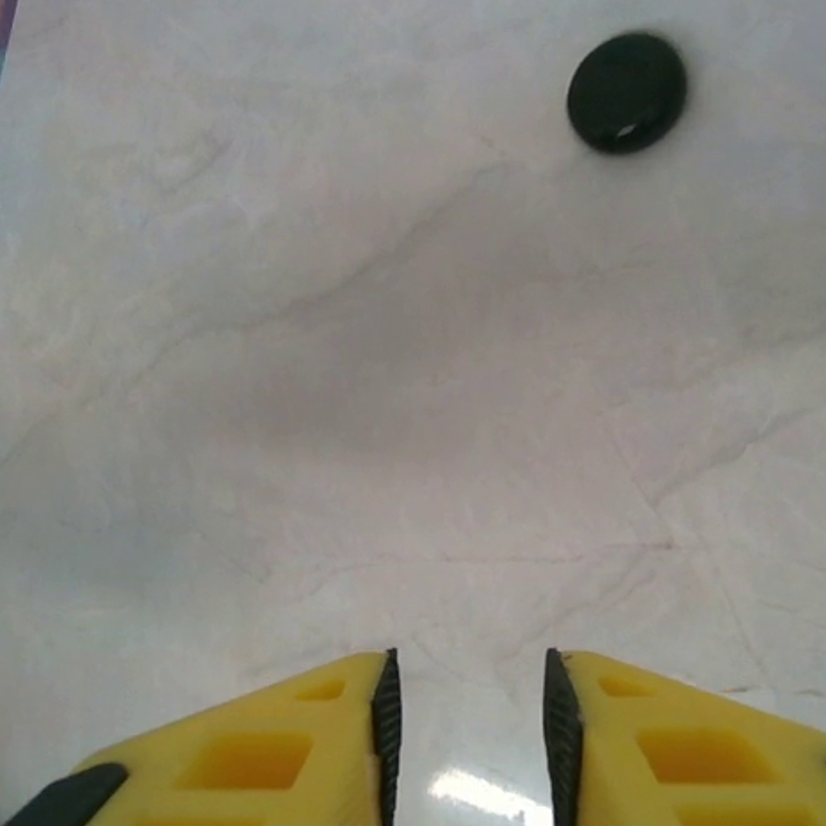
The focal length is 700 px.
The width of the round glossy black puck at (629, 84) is 47 mm.
